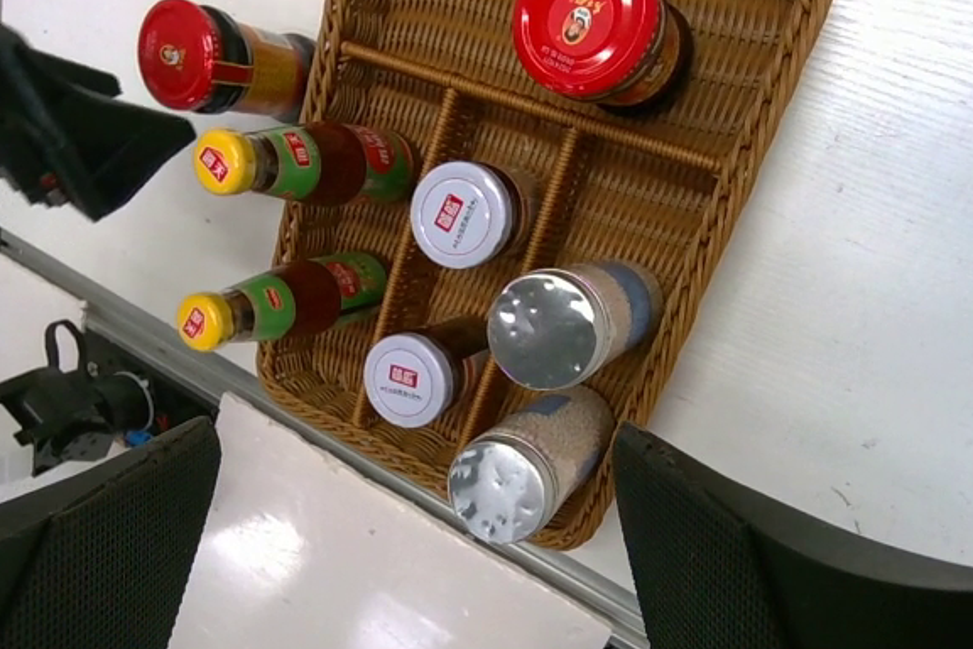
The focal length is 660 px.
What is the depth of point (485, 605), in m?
0.56
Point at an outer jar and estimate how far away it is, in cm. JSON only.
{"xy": [213, 54], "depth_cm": 40.0}
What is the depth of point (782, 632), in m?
0.07
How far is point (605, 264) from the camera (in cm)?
37.8
